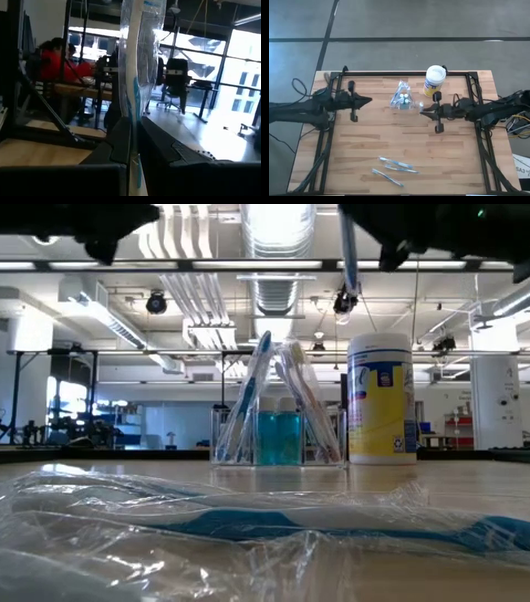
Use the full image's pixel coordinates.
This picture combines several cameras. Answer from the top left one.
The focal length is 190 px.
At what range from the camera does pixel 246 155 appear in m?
2.795

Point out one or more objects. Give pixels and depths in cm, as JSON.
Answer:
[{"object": "plastic-wrapped toothbrush", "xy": [132, 73], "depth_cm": 10.0}]

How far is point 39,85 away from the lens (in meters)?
1.663

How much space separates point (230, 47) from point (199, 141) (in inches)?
102.67

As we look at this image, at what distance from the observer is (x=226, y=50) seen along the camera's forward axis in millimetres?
4364

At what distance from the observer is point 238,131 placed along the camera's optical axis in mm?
3664

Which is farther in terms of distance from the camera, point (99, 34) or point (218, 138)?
point (99, 34)

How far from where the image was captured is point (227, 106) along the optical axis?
4558 mm

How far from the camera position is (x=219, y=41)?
4.340 meters

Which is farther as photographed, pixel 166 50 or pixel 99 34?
pixel 166 50

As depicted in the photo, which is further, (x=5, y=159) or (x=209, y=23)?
(x=209, y=23)

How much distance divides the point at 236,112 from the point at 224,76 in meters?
0.940

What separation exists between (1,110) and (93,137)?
0.319m

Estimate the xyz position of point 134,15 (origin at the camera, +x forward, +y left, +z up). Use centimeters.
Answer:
(9.8, -0.2, 4.4)

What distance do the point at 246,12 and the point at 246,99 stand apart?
1.954 m

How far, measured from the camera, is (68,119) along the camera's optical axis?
1.849 m

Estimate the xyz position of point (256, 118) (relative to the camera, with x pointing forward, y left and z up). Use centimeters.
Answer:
(367.6, -239.3, -39.1)

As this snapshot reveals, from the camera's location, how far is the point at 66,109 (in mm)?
1732
